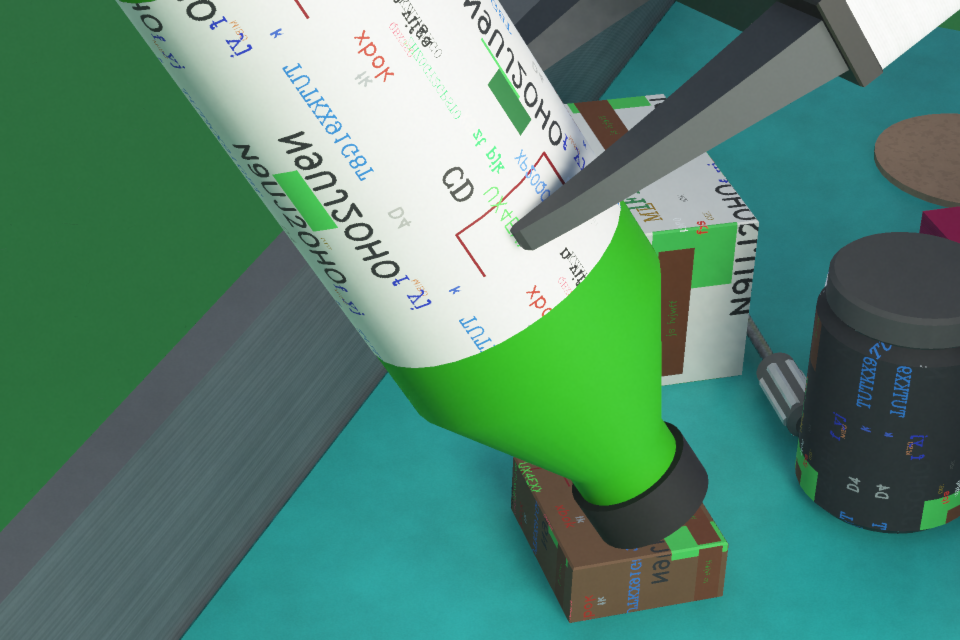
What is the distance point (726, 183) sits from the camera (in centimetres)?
104.4

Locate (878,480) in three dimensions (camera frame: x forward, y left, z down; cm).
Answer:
(94.4, -16.6, 6.7)

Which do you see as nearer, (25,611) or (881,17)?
(881,17)

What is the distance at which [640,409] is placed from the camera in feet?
1.680

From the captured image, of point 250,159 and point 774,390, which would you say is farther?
point 774,390

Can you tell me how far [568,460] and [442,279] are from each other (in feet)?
0.212

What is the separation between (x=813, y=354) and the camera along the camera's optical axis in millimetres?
951

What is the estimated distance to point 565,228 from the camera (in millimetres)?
467

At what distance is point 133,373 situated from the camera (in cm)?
228.7

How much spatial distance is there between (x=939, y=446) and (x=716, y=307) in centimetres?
14.2

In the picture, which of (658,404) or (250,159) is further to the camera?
(658,404)

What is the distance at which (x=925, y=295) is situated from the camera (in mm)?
920

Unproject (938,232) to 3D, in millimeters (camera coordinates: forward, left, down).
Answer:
(1133, -229, -44)

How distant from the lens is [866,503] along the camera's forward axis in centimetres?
95.2

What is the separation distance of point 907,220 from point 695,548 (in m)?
0.346

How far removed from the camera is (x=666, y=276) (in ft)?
3.342

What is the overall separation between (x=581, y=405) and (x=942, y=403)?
459 mm
